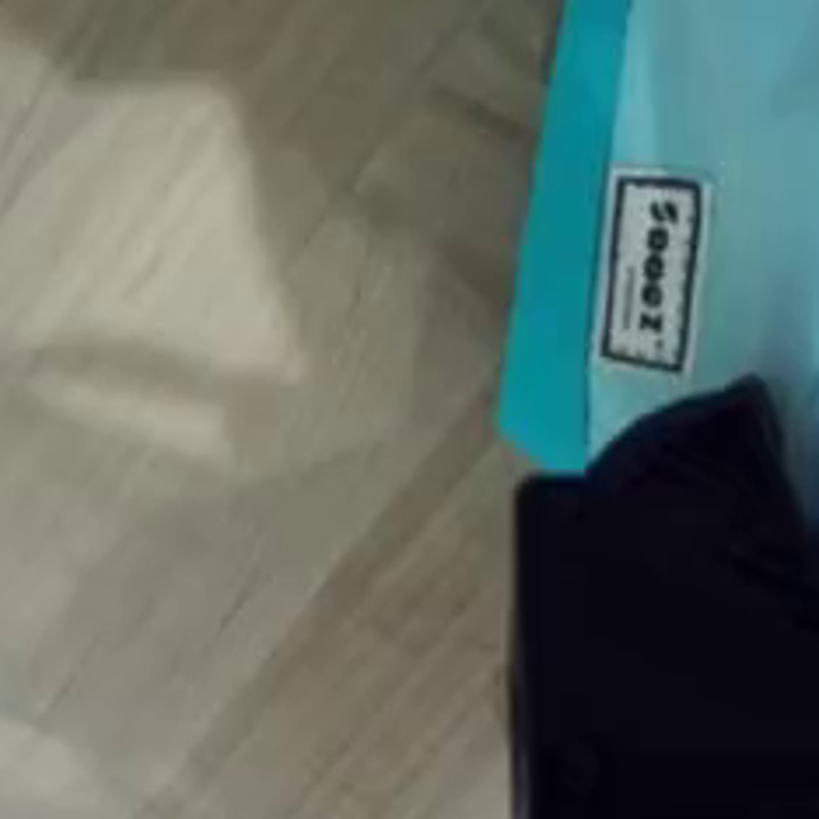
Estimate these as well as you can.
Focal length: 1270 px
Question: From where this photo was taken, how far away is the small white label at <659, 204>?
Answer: 19.9cm or so.

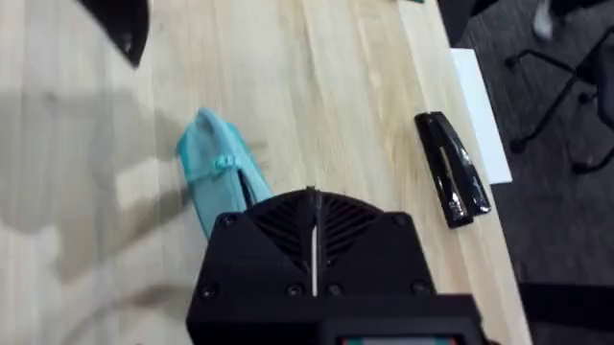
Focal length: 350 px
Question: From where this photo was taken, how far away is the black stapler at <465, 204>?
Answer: 50.1cm or so.

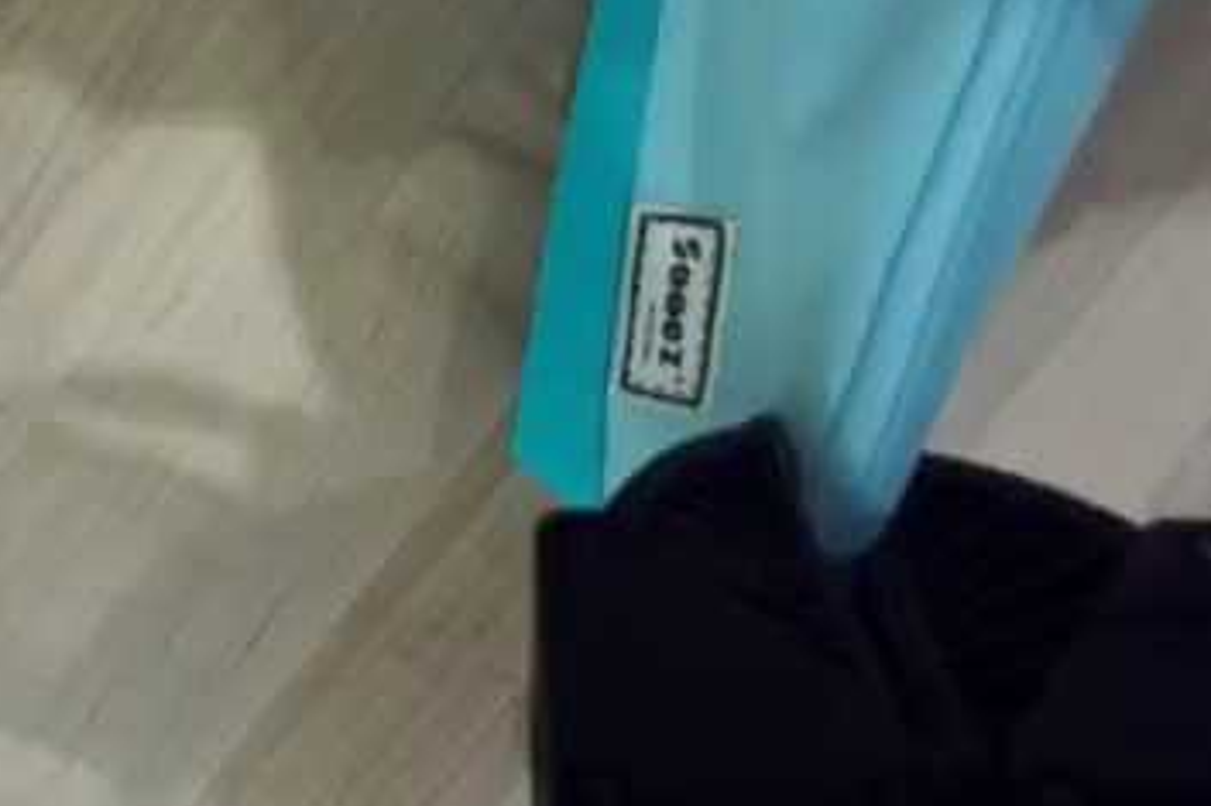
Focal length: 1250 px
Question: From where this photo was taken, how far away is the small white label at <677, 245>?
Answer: 19.7cm or so.

